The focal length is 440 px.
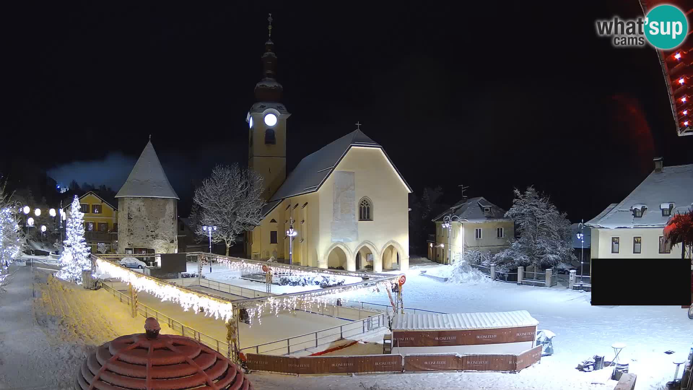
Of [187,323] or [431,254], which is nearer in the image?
[187,323]

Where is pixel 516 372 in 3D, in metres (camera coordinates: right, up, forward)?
(5.26, -5.51, 13.59)

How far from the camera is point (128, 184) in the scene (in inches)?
1547

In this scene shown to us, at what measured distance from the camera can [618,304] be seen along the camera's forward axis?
6344 millimetres

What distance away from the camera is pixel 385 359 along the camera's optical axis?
45.5 feet

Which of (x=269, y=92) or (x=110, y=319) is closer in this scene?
(x=110, y=319)

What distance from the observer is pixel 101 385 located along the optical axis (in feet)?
6.91

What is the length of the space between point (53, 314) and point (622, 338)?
21553mm

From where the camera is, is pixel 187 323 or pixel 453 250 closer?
pixel 187 323

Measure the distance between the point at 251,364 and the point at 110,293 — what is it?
14309 millimetres

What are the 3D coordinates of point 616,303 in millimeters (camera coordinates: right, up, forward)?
(3997, -1612, 6492)

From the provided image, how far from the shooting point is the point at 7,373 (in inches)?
402

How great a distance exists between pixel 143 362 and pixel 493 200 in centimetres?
7368

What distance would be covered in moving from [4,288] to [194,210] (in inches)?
1413

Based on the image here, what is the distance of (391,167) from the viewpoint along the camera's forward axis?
38.5 metres

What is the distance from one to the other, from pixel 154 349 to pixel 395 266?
122 ft

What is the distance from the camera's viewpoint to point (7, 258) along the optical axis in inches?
872

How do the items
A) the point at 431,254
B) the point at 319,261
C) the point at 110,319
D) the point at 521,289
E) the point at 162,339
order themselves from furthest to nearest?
the point at 431,254, the point at 319,261, the point at 521,289, the point at 110,319, the point at 162,339

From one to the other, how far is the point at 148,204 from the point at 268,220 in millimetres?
11069

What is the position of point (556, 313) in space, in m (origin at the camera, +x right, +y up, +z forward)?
(10.09, -5.71, 21.03)

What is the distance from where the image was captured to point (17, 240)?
2853cm

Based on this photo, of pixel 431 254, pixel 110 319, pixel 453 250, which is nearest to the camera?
pixel 110 319

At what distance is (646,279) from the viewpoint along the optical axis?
251 inches
